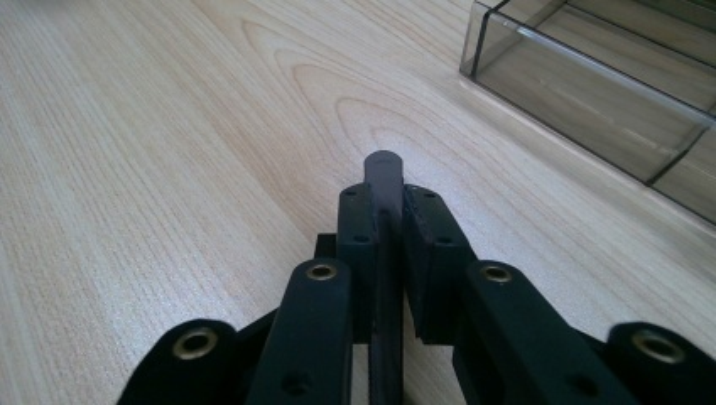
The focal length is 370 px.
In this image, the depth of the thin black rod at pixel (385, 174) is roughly 102mm.
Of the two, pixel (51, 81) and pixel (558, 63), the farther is pixel (51, 81).
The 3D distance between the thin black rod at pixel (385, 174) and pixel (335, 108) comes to 56mm.
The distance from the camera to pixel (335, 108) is 146mm.
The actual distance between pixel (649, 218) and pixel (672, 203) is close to 11mm.
